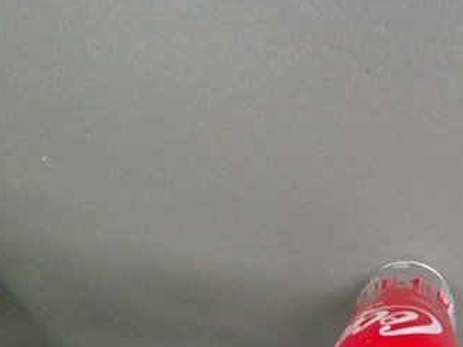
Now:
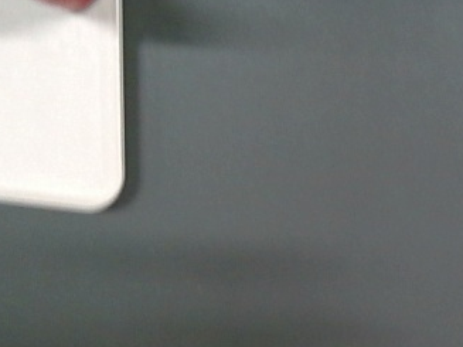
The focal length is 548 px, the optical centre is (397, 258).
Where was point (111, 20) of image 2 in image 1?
out of view
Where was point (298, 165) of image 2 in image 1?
out of view
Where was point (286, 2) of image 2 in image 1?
out of view
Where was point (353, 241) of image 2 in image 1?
out of view
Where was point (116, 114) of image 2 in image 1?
out of view
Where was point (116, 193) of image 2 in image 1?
out of view
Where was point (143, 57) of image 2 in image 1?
out of view
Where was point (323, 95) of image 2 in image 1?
out of view
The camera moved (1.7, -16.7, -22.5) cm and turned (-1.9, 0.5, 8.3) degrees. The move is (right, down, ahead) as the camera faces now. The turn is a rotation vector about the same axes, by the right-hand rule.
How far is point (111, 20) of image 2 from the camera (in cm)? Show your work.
Same point in image 1: out of view, so can't triangulate
Estimated depth ~ 43.7 cm
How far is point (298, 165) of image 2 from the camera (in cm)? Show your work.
Same point in image 1: out of view, so can't triangulate
Estimated depth ~ 46.6 cm
